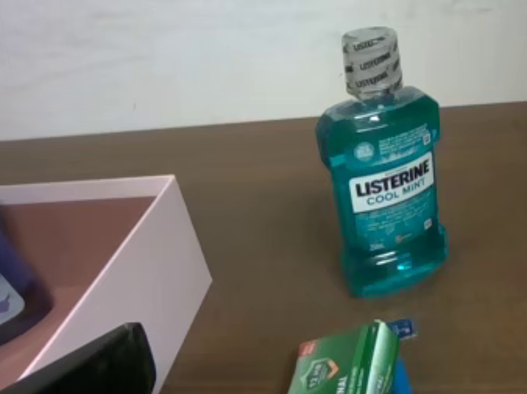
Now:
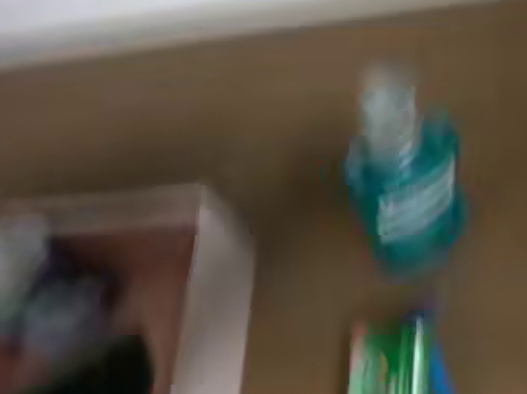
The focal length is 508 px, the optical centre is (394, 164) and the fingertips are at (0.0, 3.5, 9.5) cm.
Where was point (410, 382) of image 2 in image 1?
[365, 381]
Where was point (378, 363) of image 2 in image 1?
[327, 368]
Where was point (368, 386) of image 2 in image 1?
[311, 385]
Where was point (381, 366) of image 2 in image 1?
[330, 370]
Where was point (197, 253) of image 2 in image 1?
[149, 212]
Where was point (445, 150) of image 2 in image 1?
[425, 116]
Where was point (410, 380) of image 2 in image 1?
[365, 380]
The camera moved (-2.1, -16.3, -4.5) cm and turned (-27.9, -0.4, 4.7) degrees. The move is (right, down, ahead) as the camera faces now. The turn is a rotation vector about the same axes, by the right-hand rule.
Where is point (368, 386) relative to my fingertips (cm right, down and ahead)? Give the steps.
Same point in image 1: (311, 385)
Lens distortion: small
Corrected for the turn = (311, 385) rotated by (27.9, 0.4, -4.7) degrees = (328, 130)
Shift in y = 130 − 386 = -256 px
Pixels from centre = 130 − 164 = -34 px
Depth = (focal length × move down − pixels from centre × move ahead) ÷ shift = (508 × (-16.3) − (-34) × (-4.5)) ÷ (-256) = (-8280.4 − 153) ÷ (-256) = -8433.4 ÷ (-256) = 32.9 cm
Right of the camera = (x − centre x) × depth ÷ focal length = (368 − 394) × 32.9 ÷ 508 = -1.7 cm
Down from the camera = (y − centre y) × depth ÷ focal length = (386 − 164) × 32.9 ÷ 508 = 14.4 cm
From the fingertips = (right, down, depth) − fingertips = (-1.7, 14.4, 32.9) − (0.0, 3.5, 9.5) = (-1.7, 10.9, 23.4) cm
Between the fingers? no
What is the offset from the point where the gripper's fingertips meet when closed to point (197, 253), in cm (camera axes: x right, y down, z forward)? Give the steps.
Same point in image 1: (149, 212)
Lens distortion: small
Corrected for the turn = (149, 212) rotated by (27.9, 0.4, -4.7) degrees = (132, -24)
Shift in y = -24 − 253 = -277 px
Pixels from centre = -24 − 164 = -188 px
Depth = (focal length × move down − pixels from centre × move ahead) ÷ shift = (508 × (-16.3) − (-188) × (-4.5)) ÷ (-277) = (-8280.4 − 846) ÷ (-277) = -9126.4 ÷ (-277) = 32.9 cm
Right of the camera = (x − centre x) × depth ÷ focal length = (197 − 394) × 32.9 ÷ 508 = -12.8 cm
Down from the camera = (y − centre y) × depth ÷ focal length = (253 − 164) × 32.9 ÷ 508 = 5.8 cm
From the fingertips = (right, down, depth) − fingertips = (-12.8, 5.8, 32.9) − (0.0, 3.5, 9.5) = (-12.8, 2.3, 23.4) cm
Between the fingers? no
